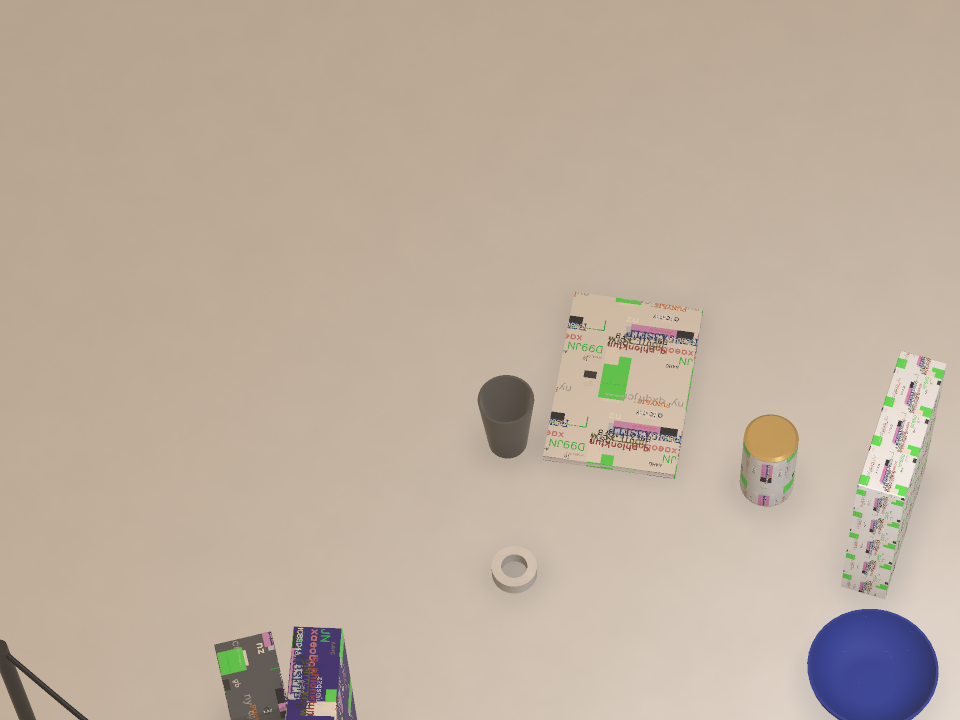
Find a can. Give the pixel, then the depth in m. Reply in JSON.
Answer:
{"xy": [768, 460], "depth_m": 3.609}

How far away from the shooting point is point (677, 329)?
383.2cm

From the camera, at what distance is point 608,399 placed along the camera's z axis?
3783 mm

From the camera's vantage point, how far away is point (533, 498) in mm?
3728

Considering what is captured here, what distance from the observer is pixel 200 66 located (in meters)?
4.077

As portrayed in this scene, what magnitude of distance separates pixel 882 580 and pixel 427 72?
0.969 meters

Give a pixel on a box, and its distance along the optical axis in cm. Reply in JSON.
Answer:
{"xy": [892, 474], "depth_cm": 343.2}

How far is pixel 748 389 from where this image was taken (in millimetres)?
3797

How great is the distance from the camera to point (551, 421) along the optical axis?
377.0 cm

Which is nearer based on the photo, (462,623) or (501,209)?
(462,623)

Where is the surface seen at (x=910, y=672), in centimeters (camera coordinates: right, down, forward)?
(51.2, 37.2, 358.3)

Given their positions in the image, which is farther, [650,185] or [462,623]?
[650,185]

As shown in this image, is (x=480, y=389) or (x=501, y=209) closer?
(x=480, y=389)

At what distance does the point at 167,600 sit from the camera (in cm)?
367.2

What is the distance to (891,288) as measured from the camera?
3866mm

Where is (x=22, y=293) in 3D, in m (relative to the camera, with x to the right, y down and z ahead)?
(-0.593, -0.086, 3.902)

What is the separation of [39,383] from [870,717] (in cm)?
112.8

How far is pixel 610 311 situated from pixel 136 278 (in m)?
0.617

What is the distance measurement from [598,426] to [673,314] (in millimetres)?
190
